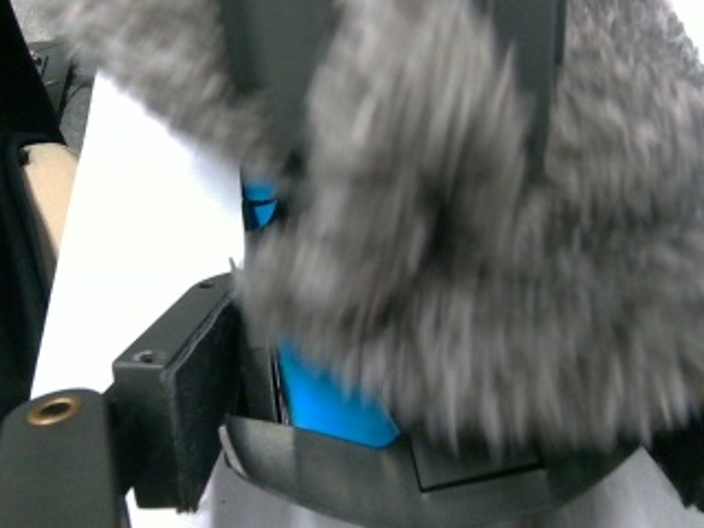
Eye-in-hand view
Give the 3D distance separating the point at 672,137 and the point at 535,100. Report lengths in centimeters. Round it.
2 centimetres.
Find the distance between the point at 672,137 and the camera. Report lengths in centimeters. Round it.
6 centimetres.
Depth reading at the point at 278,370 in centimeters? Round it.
7 centimetres.
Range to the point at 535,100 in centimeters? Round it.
6 centimetres.
